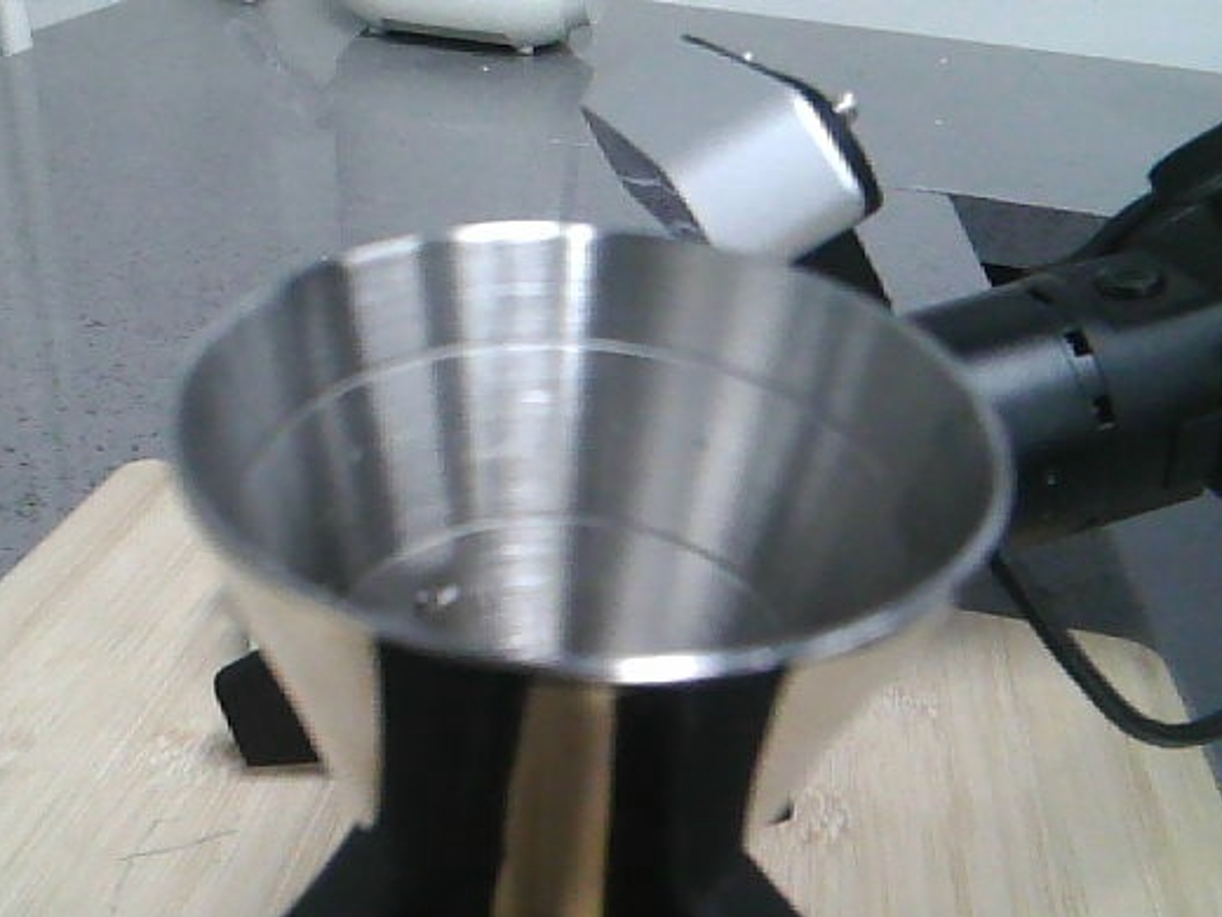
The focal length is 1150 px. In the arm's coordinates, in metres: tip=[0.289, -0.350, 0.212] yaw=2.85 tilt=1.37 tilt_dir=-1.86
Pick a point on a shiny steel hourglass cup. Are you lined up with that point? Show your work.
Shiny steel hourglass cup: pixel (588, 447)
Where the gripper would land if lowered straight down: (538, 846)
Offset right in the image ~ 0.002 m
Offset up in the image ~ -0.003 m
Image right, in the arm's axes = (cos(yaw), sin(yaw)) = (cos(2.85), sin(2.85)) = (-0.958, 0.287)
Image up, in the arm's axes = (-sin(yaw), cos(yaw)) = (-0.287, -0.958)
Move = offset right * image right + offset up * image up = 0.002 * (-0.958, 0.287) + (-0.003) * (-0.287, -0.958) = (-0.001, 0.003) m
New position = tip + move = (0.289, -0.350) + (-0.001, 0.003) = (0.288, -0.347) m
Distance to move = sqrt((-0.001)**2 + 0.003**2) = 0.003 m
Lined up (within 0.02 m)? 0.003 < 0.02, so yes
